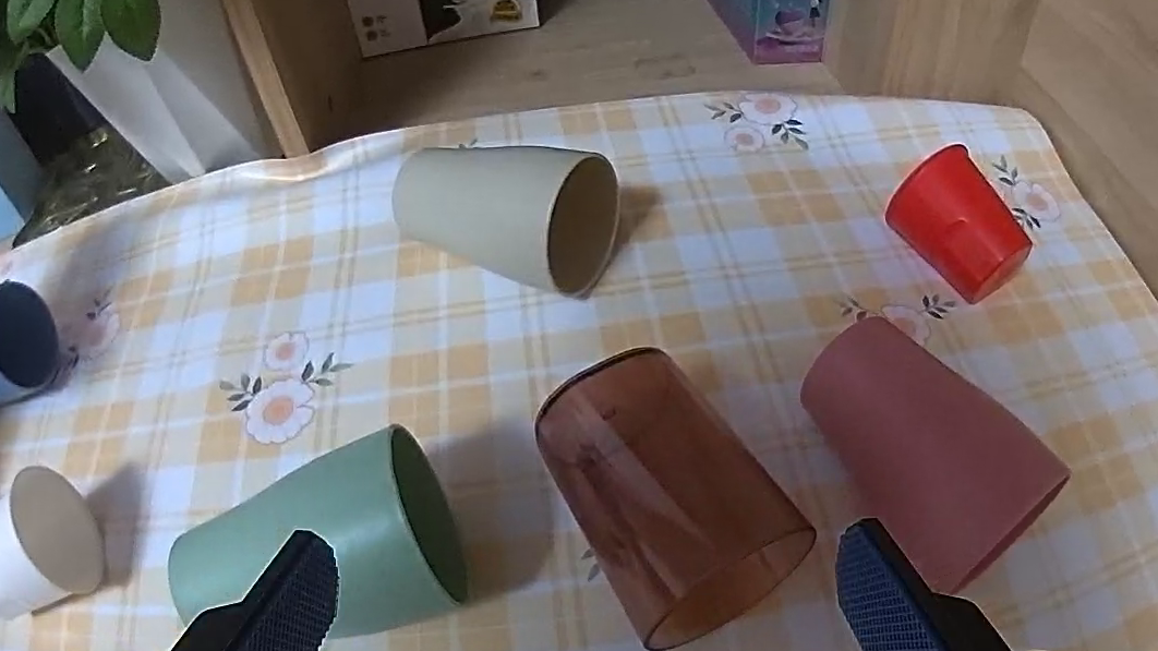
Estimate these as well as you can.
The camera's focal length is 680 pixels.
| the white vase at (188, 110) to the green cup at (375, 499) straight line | 341 millimeters. |
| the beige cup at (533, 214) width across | 62 millimeters. |
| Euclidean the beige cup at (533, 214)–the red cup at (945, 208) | 207 millimeters. |
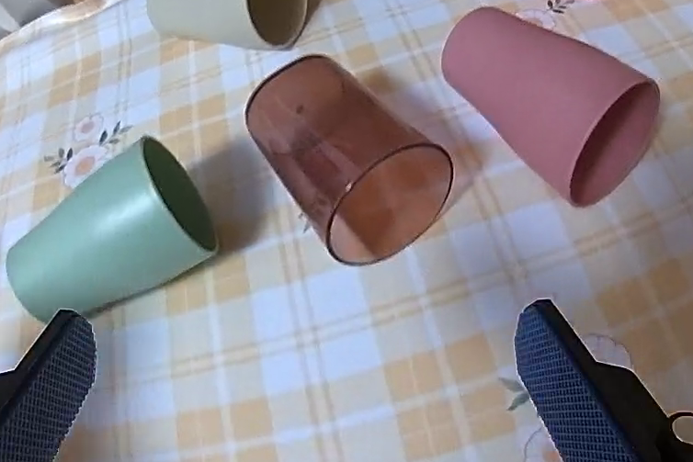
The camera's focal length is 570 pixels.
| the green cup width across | 61 millimeters. |
